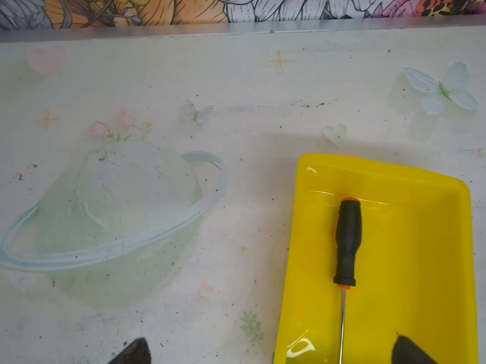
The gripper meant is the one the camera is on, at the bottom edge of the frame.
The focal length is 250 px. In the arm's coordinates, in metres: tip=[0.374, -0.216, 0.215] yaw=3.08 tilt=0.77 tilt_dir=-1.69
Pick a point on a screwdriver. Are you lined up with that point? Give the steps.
Screwdriver: pixel (348, 230)
Where the gripper would land, going straight down: (262, 315)
Error right in the image ≈ 0.096 m
Error up in the image ≈ 0.084 m
Image right, in the arm's axes = (cos(yaw), sin(yaw)) = (cos(3.08), sin(3.08)) = (-0.998, 0.062)
Image up, in the arm's axes = (-sin(yaw), cos(yaw)) = (-0.062, -0.998)
Move = error right · image right + error up · image up = 0.096 · (-0.998, 0.062) + 0.084 · (-0.062, -0.998) = (-0.101, -0.078) m
New position = tip + move = (0.374, -0.216) + (-0.101, -0.078) = (0.273, -0.294) m
Distance to move = √((-0.101)² + (-0.078)²) = 0.128 m
Lined up (within 0.02 m)? 0.128 ≥ 0.02, so no
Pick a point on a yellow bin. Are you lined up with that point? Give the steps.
Yellow bin: pixel (412, 296)
Where the gripper would land, going straight down: (262, 315)
Error right in the image ≈ 0.178 m
Error up in the image ≈ 0.018 m
Image right, in the arm's axes = (cos(yaw), sin(yaw)) = (cos(3.08), sin(3.08)) = (-0.998, 0.062)
Image up, in the arm's axes = (-sin(yaw), cos(yaw)) = (-0.062, -0.998)
Move = error right · image right + error up · image up = 0.178 · (-0.998, 0.062) + 0.018 · (-0.062, -0.998) = (-0.179, -0.007) m
New position = tip + move = (0.374, -0.216) + (-0.179, -0.007) = (0.195, -0.223) m
Distance to move = √((-0.179)² + (-0.007)²) = 0.179 m
Lined up (within 0.02 m)? 0.179 ≥ 0.02, so no
